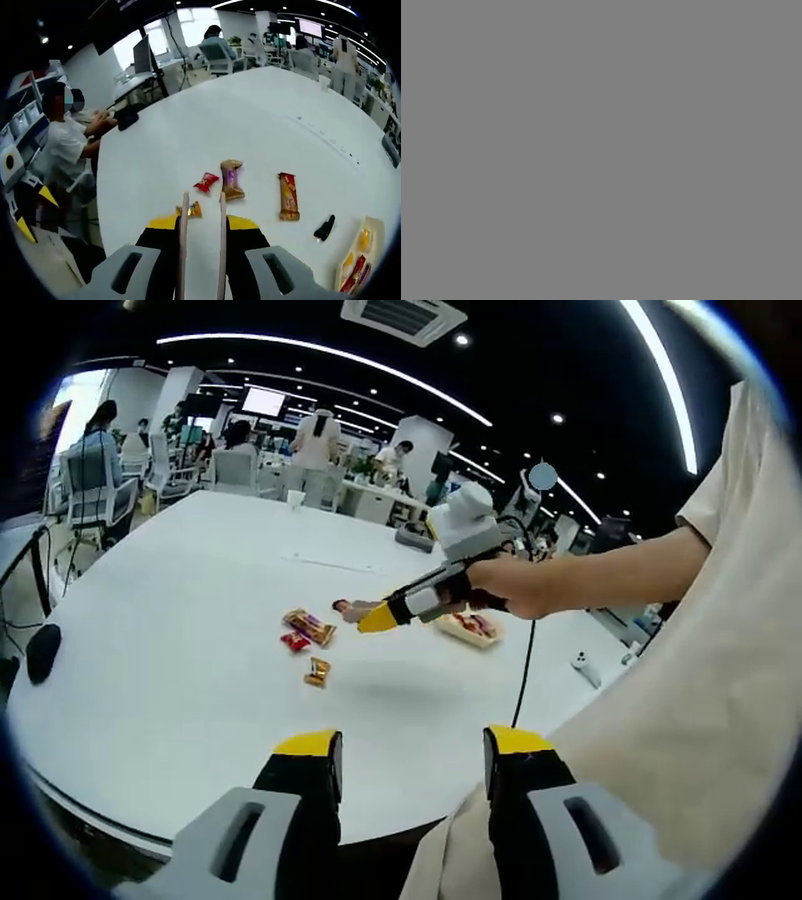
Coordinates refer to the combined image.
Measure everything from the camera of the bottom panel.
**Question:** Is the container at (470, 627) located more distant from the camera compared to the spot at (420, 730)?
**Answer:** Yes

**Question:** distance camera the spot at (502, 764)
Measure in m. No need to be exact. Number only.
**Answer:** 0.08

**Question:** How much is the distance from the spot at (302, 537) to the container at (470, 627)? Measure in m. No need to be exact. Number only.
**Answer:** 0.54

